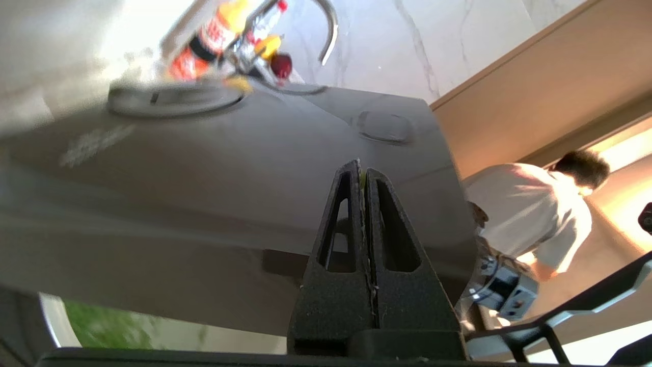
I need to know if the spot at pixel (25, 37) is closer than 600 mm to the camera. yes
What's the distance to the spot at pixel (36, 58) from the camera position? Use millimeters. approximately 394 mm
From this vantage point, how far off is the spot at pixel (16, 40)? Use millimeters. approximately 350 mm
